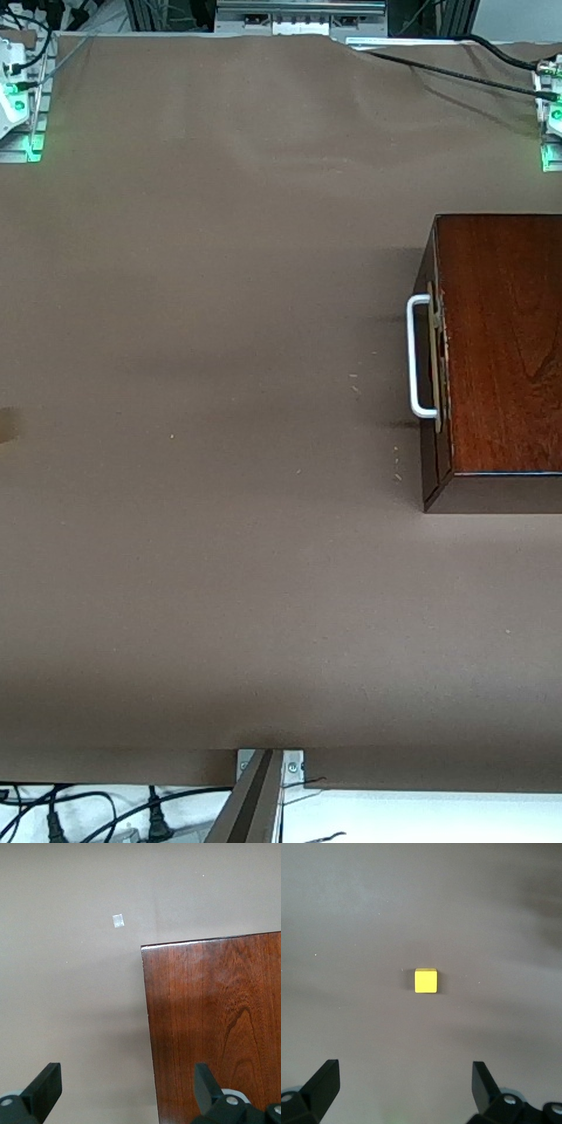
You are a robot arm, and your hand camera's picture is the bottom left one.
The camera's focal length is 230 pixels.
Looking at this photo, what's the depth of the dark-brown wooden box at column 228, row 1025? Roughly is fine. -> ~14 inches
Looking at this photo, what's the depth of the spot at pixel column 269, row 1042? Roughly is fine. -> ~14 inches
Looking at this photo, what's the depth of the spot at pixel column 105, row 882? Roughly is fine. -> ~21 inches
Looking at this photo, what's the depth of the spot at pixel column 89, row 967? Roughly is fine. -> ~22 inches
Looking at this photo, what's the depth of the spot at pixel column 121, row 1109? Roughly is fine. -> ~24 inches
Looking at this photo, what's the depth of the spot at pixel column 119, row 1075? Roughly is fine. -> ~24 inches
